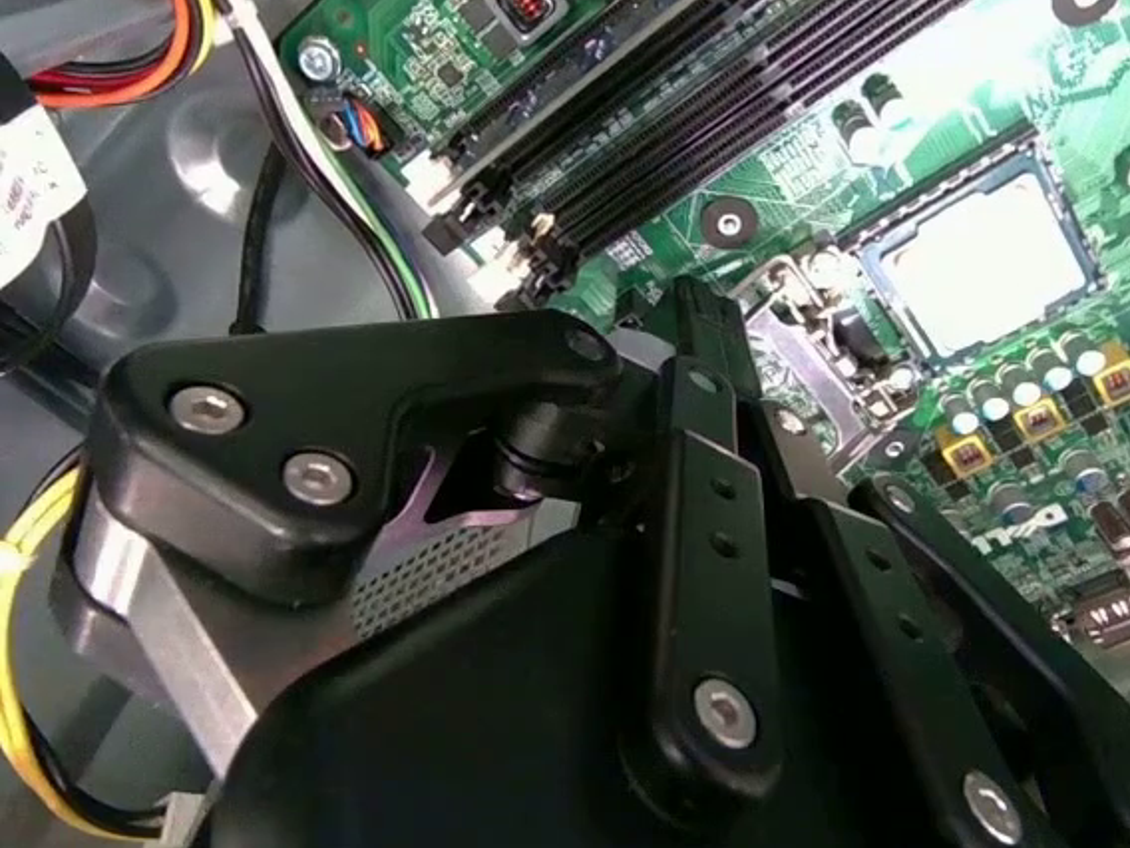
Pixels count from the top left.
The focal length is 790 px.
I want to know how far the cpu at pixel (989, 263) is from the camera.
16.1 centimeters or so.
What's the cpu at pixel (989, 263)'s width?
Around 3.3 centimeters across.
